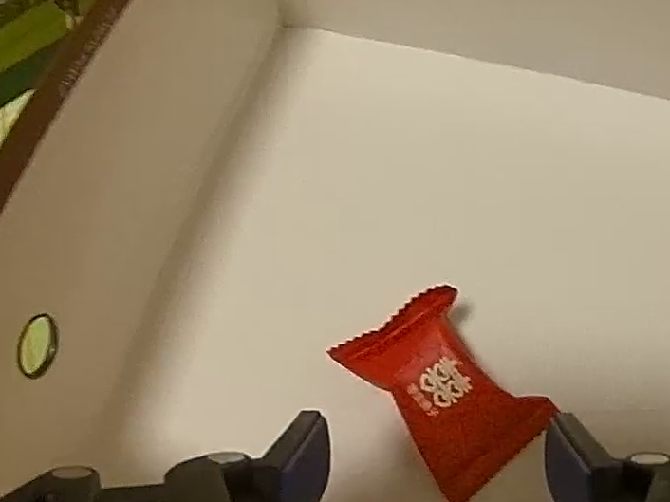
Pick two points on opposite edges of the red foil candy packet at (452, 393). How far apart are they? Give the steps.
Real size ≈ 6.3 cm
Edges: (391, 318), (508, 461)
Apparent size = √((508 - 391)² + (461 - 318)²) = 185 px
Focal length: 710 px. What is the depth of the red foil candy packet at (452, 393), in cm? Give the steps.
Depth = focal length × real size / apparent size = 710 × 6.3 / 185 = 24.2 cm
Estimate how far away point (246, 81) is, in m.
0.303
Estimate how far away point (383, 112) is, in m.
0.310
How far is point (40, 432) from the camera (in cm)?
19.5
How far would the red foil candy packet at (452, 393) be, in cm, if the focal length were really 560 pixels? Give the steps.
Depth = focal length × real size / apparent size = 560 × 6.3 / 185 = 19.1 cm
